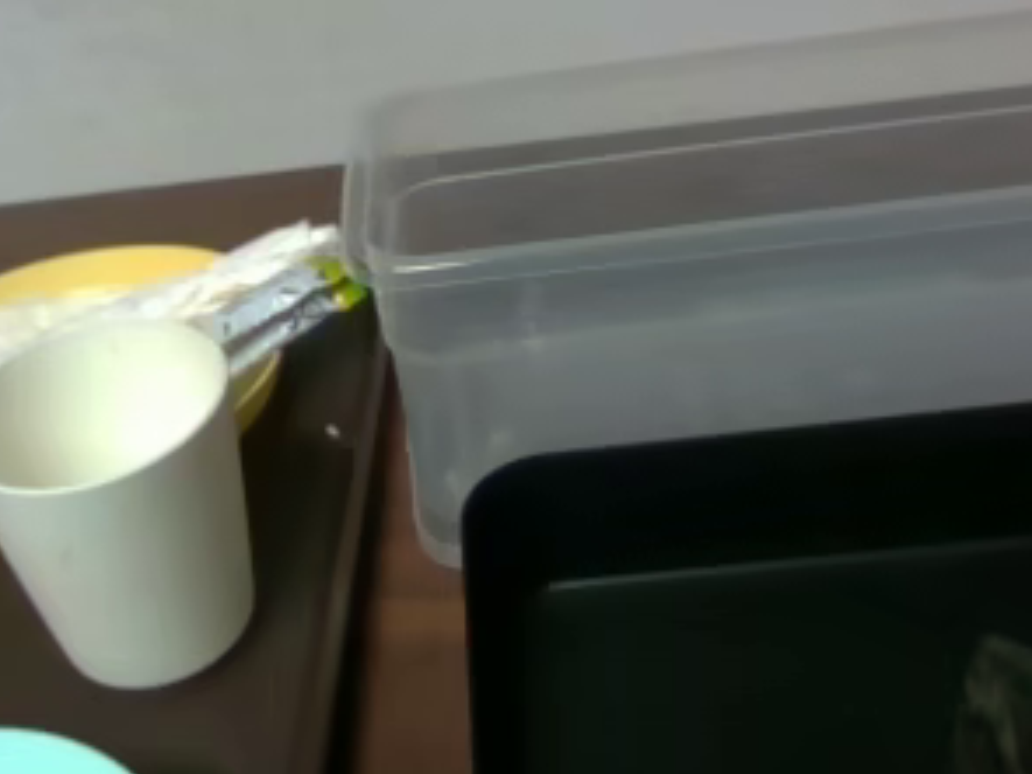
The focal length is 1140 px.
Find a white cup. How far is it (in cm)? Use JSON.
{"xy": [89, 432], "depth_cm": 33.0}
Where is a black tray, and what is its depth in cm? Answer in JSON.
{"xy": [743, 590], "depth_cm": 31.7}
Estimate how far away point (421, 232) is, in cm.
41.6
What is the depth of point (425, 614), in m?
0.33
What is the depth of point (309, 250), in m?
0.44
